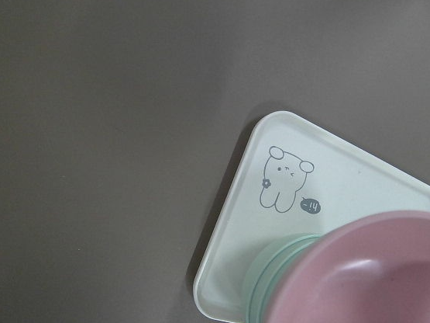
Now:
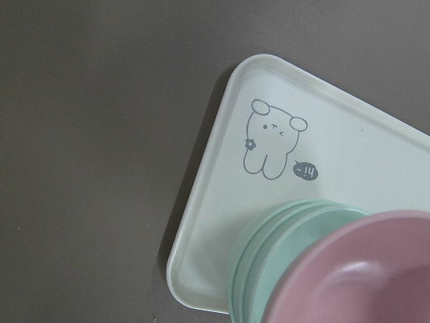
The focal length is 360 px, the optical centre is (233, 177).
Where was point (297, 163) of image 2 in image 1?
[303, 199]
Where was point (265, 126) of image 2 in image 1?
[279, 169]
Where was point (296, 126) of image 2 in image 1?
[304, 168]
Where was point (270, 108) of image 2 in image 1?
[284, 153]
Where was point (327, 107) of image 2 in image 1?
[331, 153]
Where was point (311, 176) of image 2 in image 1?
[315, 210]
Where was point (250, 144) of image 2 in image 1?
[266, 183]
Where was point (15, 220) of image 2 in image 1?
[77, 244]
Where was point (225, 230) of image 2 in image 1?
[242, 254]
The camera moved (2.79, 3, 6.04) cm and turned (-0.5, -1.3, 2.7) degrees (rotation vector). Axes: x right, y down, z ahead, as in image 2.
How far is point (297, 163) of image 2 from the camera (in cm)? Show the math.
Match in image 1: (303, 199)
Lens distortion: small
Without the rotation = (303, 199) rotated by (0.5, 1.3, -2.7) degrees = (312, 192)
Shift in y = 192 - 163 = 29 px
Pixels from centre = 192 - 177 = 15 px
Depth = (focal length * move down - pixels from centre * move ahead) / shift = (360 * 3 - 15 * 6.04) / 29 = (1080 - 90.6) / 29 = 989.4 / 29 = 34.1 cm
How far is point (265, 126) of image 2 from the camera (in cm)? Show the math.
Match in image 1: (279, 169)
Lens distortion: small
Without the rotation = (279, 169) rotated by (0.5, 1.3, -2.7) degrees = (287, 163)
Shift in y = 163 - 126 = 37 px
Pixels from centre = 163 - 177 = -14 px
Depth = (focal length * move down - pixels from centre * move ahead) / shift = (360 * 3 - (-14) * 6.04) / 37 = (1080 - (-84.56)) / 37 = 1164.56 / 37 = 31.5 cm
